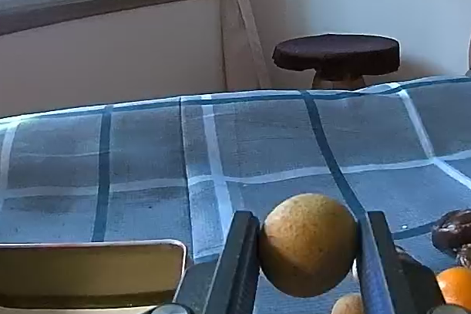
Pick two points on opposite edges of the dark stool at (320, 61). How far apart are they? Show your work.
Real size ≈ 60.0 cm
Opposite edges: (273, 60), (399, 63)
Size in the image = √((399 - 273)² + (63 - 60)²) = 126 px
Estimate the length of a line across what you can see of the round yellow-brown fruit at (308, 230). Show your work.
Real size ≈ 2.6 cm
Opposite edges: (308, 194), (308, 297)
Size in the image = 297 - 194 = 103 px
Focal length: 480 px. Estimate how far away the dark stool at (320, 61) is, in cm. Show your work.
Distance from the camera = focal length × real size / size in the image = 480 × 60.0 / 126 = 228.6 cm
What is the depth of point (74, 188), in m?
0.38
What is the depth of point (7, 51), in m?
1.21
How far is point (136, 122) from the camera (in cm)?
44.6
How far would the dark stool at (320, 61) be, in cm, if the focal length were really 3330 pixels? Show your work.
Distance from the camera = focal length × real size / size in the image = 3330 × 60.0 / 126 = 1585.7 cm
